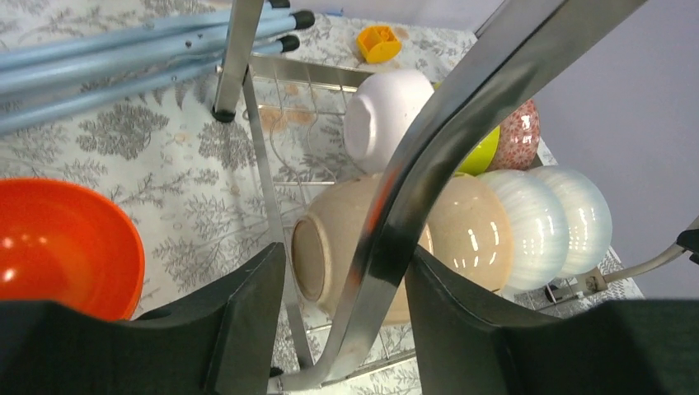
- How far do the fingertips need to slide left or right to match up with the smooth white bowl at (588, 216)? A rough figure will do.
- Right by 0.21 meters
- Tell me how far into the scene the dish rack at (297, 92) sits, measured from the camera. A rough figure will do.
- 0.43 meters
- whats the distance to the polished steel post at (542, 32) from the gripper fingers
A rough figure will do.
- 0.10 meters
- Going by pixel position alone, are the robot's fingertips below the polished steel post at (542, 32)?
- Yes
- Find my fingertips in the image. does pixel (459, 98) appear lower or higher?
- Higher
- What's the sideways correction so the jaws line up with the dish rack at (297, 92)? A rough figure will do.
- Left by 0.06 meters
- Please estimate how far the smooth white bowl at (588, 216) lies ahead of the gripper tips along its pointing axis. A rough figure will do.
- 0.11 meters
